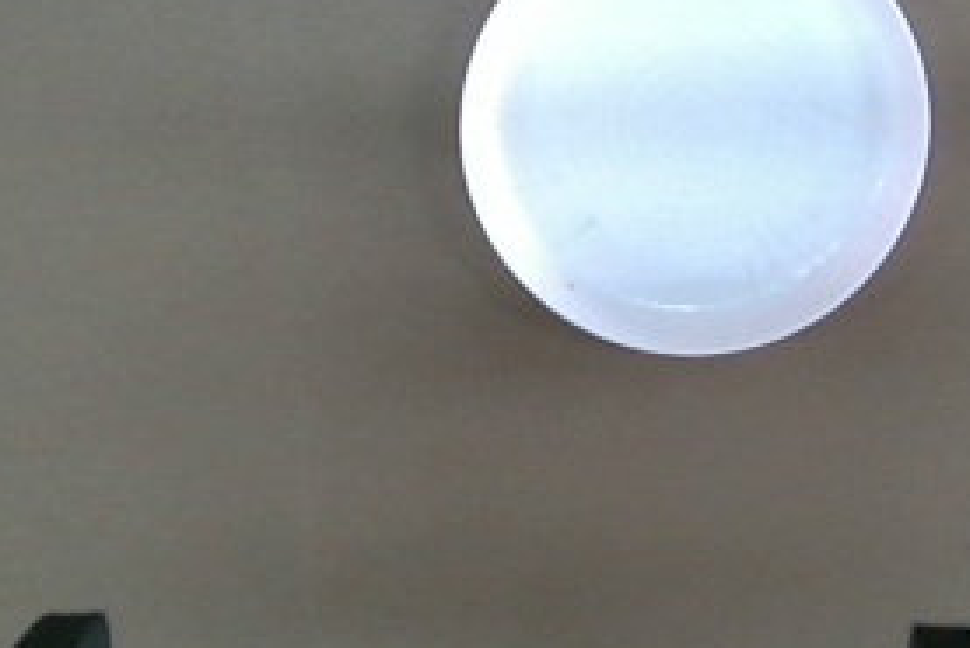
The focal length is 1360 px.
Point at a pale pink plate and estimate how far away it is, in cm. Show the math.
Location: (698, 120)
Endpoints: (460, 126), (933, 126)
Span in pixels = 933 − 460 = 473 px
Actual span ≈ 18.6 cm
Distance from the camera = focal length × actual span ÷ span in pixels = 1360 × 18.6 ÷ 473 = 53.5 cm
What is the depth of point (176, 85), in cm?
54.5
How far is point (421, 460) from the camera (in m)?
0.580
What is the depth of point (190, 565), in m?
0.589
